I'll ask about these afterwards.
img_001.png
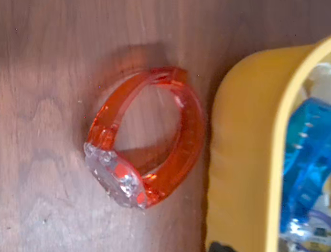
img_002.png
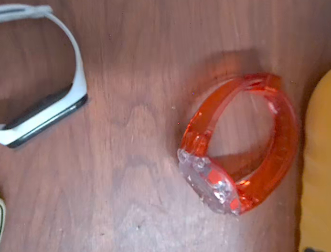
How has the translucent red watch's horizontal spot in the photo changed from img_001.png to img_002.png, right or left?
Right.

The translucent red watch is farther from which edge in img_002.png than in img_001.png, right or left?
Left.

